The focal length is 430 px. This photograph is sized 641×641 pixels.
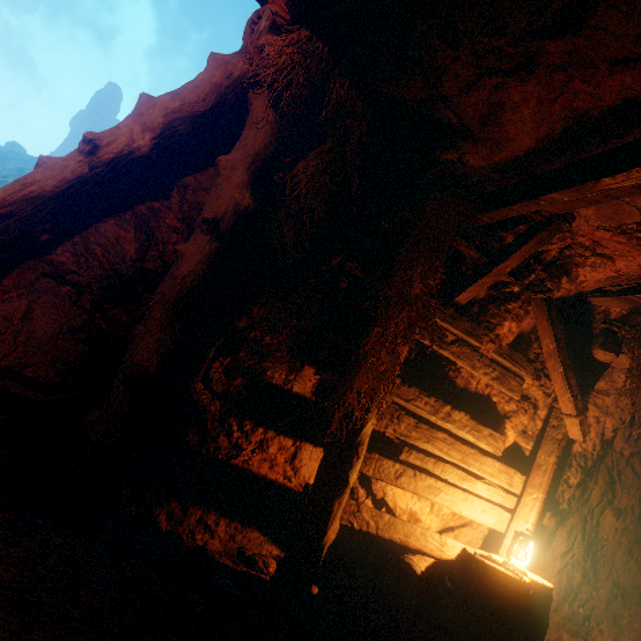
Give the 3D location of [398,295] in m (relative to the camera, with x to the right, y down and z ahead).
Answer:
(0.68, -0.21, 4.00)

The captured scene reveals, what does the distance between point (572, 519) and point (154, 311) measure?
651 centimetres

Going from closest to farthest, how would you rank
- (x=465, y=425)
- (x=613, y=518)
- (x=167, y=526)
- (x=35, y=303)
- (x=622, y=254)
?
(x=35, y=303), (x=167, y=526), (x=622, y=254), (x=465, y=425), (x=613, y=518)

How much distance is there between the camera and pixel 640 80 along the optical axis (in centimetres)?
308

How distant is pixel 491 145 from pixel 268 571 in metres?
4.45

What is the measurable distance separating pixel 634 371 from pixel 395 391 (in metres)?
2.48

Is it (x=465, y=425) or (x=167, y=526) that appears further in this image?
(x=465, y=425)

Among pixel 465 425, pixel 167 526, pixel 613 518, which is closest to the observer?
pixel 167 526

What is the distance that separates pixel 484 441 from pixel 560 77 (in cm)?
360

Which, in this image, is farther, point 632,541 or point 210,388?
point 632,541

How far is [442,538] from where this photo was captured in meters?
4.80

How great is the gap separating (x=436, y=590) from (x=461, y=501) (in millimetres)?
1020

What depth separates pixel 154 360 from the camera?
3178 mm

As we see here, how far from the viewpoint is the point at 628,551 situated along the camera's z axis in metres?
6.87

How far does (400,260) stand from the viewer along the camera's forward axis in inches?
163

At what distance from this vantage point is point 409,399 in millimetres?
4605

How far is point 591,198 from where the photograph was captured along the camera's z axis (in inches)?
156

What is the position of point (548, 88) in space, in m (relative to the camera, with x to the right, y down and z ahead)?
(1.61, -1.65, 3.35)

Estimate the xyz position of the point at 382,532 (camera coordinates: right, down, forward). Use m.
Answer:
(0.62, 2.19, 4.43)

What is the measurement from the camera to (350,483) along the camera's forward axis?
3785mm

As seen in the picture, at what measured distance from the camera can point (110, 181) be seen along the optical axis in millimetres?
3309

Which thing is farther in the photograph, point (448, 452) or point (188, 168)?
point (448, 452)

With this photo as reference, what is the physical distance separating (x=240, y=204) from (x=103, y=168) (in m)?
1.06
